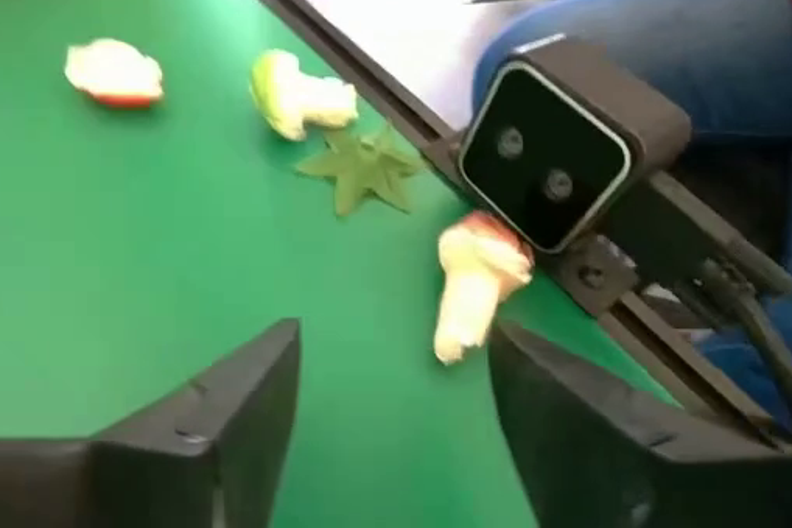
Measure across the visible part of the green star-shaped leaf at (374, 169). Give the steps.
Real size ≈ 4.0 cm
Endpoints: (307, 174), (422, 166)
Size in the image = sqrt((422 - 307)^2 + (174 - 166)^2) = 115 px
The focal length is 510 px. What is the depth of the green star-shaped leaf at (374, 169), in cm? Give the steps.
Depth = focal length * real size / size in the image = 510 * 4.0 / 115 = 17.7 cm
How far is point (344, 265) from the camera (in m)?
0.153
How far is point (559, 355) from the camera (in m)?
0.086
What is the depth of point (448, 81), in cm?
146.4
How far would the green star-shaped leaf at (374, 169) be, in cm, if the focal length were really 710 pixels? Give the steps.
Depth = focal length * real size / size in the image = 710 * 4.0 / 115 = 24.7 cm
